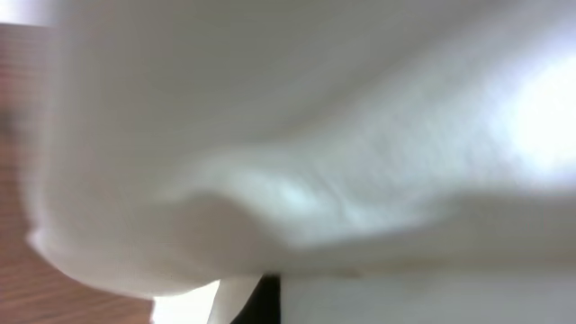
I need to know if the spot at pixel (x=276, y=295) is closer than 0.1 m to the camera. yes
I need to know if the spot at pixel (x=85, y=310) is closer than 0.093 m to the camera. no
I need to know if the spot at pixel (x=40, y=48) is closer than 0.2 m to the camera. no
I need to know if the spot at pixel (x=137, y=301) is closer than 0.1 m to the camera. no
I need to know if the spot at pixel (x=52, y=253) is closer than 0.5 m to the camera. yes
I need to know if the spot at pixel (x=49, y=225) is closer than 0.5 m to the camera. yes
